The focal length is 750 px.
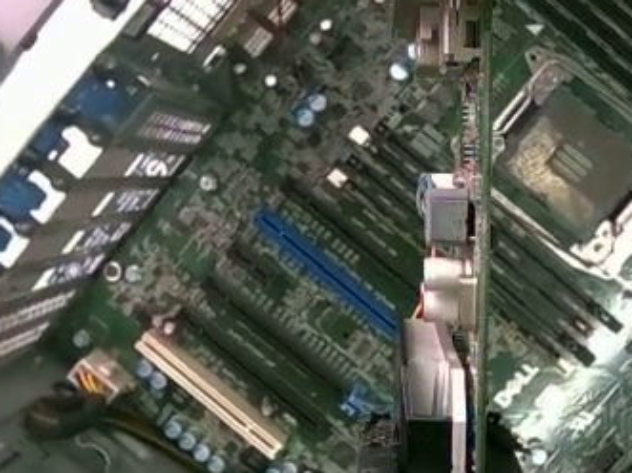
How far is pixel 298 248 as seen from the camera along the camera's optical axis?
0.363 meters

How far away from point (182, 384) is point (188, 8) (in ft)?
0.577

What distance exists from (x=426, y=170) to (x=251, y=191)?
0.282 feet

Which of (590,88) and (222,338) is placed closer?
(590,88)

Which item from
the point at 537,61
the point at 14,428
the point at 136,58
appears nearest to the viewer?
the point at 136,58

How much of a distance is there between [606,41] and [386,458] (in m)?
0.279

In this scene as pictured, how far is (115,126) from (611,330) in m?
0.242

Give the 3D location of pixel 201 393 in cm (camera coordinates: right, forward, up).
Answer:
(-5.4, 36.9, -7.5)

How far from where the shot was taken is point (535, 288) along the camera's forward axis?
0.355 m

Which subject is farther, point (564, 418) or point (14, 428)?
point (564, 418)

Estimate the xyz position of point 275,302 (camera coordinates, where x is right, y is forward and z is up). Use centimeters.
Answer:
(-1.9, 37.5, -3.2)

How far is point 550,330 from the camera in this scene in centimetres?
35.6

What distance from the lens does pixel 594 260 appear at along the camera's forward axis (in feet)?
1.137

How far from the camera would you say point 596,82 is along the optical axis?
345 millimetres

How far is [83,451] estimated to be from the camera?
0.343m

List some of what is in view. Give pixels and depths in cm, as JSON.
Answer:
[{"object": "CPU socket", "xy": [573, 157], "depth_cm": 34.9}]

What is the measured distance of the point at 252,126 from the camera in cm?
37.0

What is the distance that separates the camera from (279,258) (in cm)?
37.2
